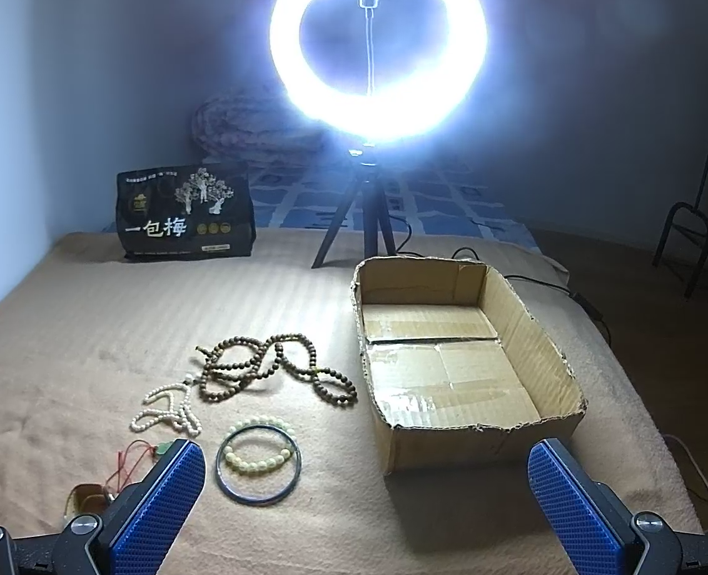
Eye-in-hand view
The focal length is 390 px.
- camera distance: point 132,341 less than point 470,429? Yes or no?
- no
- Estimate the real-world distance between point 470,429 and point 216,269.
- Estimated: 461 mm.
- How far back from the lens is point 216,269?
- Close to 570 mm.
- Compared with point 107,452, is point 282,54 closer to the camera? Yes or no?
- no
- Which one's nearer, point 462,317 or point 257,399?
- Going with point 257,399.
